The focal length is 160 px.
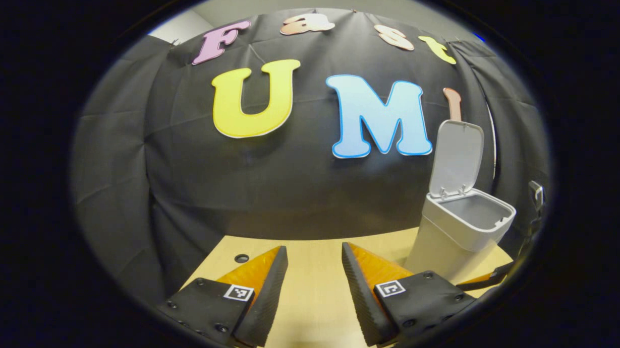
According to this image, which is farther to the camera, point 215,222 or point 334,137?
point 215,222

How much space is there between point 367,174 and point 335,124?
0.703 feet

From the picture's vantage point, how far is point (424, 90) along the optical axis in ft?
1.499

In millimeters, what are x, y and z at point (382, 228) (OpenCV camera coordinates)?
(287, 245, 558)

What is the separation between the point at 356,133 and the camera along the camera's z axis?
494mm

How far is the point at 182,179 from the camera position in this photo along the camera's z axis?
0.570 m

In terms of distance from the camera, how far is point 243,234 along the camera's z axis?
601 mm

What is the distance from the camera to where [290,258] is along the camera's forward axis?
492mm

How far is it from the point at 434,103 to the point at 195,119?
1.007m

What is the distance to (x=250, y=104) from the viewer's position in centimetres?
50.2

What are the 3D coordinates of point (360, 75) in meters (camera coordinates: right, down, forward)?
(0.186, -0.411, 0.465)

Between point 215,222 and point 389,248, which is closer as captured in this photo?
point 389,248

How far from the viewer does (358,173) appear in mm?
520

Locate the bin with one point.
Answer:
(461,231)

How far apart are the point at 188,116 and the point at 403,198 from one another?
3.167ft

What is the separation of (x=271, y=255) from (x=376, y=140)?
0.494 metres

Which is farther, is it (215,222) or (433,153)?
(215,222)

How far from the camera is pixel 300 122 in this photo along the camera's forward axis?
506mm
